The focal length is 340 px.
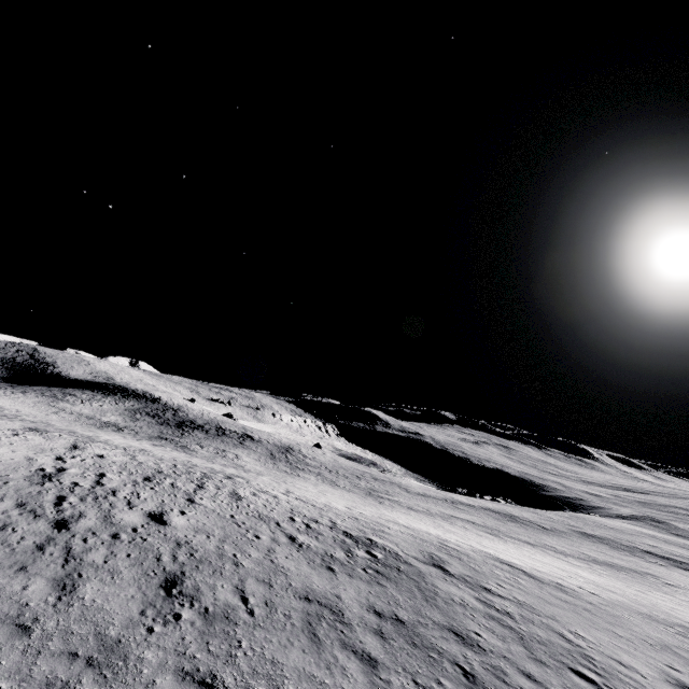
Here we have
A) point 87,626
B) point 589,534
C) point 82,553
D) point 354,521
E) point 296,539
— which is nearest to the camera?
point 87,626

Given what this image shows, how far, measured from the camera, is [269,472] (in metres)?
44.4

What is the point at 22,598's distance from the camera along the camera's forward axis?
8062 mm

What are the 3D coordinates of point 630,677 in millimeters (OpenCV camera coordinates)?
(8446, 9846, 10180)

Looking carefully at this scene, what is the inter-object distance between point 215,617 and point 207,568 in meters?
2.34

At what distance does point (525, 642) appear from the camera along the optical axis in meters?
10.8

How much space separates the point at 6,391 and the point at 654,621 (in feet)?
277

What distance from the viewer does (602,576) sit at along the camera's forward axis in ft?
83.5

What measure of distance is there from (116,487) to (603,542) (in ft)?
180

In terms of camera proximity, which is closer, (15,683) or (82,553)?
(15,683)

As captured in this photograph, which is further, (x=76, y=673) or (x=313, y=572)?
(x=313, y=572)

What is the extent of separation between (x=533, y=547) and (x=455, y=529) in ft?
25.7

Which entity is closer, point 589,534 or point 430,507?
point 430,507

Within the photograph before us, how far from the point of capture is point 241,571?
11.2 metres

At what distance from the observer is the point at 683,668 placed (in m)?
11.5

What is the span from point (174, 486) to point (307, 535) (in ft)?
25.7

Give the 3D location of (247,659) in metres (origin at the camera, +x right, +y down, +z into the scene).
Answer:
(-2.19, 7.07, 7.73)

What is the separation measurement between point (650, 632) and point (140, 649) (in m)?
18.8

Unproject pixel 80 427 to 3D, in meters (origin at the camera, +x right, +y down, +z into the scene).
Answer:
(-34.43, 10.87, 44.88)

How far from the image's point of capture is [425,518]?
3344 cm

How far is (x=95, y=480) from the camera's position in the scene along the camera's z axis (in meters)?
16.1

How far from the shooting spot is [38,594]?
8.28 metres

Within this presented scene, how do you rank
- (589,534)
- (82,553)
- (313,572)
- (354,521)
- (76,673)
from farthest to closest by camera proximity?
1. (589,534)
2. (354,521)
3. (313,572)
4. (82,553)
5. (76,673)
